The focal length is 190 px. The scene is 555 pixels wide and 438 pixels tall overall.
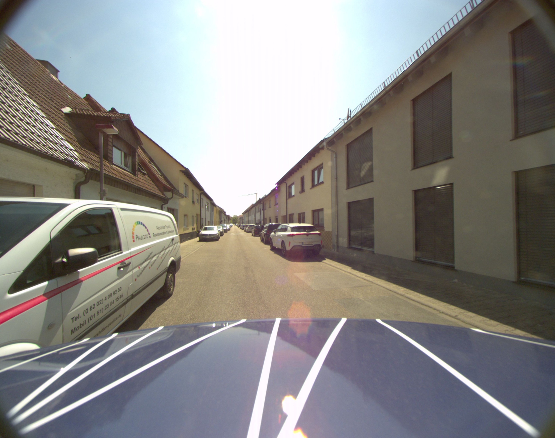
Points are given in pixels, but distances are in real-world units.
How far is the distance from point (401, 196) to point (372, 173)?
6.22ft

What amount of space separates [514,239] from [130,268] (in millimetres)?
6877

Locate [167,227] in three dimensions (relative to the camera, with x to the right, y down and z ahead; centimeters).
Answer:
(-260, 15, 456)

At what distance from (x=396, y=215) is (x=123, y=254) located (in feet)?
24.3

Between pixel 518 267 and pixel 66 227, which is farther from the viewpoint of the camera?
pixel 518 267

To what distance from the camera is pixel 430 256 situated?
5643 millimetres

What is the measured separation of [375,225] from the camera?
766cm

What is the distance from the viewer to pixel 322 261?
8692 millimetres

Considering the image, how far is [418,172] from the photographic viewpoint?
5894 millimetres

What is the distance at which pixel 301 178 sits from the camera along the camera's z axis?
16.1 m

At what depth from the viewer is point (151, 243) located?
348 centimetres

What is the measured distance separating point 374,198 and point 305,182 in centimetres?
776

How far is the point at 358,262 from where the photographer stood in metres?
8.17

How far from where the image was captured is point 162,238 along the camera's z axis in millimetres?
4061

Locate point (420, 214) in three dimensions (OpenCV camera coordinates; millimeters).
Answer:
(4341, -213, 5948)

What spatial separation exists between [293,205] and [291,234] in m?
9.65

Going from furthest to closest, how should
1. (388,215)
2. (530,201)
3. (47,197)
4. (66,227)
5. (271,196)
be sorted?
(271,196) → (388,215) → (47,197) → (530,201) → (66,227)

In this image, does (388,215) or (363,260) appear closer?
(388,215)

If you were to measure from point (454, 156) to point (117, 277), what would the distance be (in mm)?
7264

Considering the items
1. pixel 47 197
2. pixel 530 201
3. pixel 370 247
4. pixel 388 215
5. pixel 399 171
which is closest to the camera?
pixel 530 201

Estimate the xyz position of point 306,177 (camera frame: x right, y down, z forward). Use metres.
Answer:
(2.14, -3.29, 14.73)

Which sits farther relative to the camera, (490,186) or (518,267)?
(490,186)

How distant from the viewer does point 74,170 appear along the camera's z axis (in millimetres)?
5083
